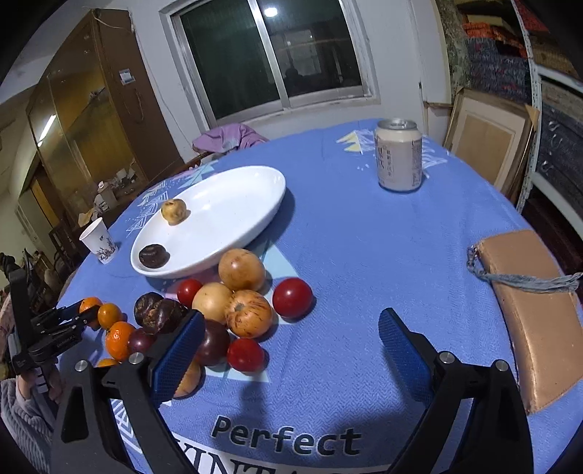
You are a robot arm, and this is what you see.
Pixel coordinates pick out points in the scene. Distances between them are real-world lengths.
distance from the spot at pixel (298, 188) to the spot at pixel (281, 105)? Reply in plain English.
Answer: Estimated: 124.2 centimetres.
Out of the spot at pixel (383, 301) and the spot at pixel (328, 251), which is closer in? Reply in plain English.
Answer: The spot at pixel (383, 301), by the look of it.
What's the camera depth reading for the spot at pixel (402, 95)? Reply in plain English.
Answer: About 101.2 centimetres.
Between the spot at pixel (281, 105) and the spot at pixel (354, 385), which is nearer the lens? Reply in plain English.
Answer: The spot at pixel (354, 385), by the look of it.
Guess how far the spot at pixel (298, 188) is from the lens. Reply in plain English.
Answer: Approximately 34.2 centimetres.
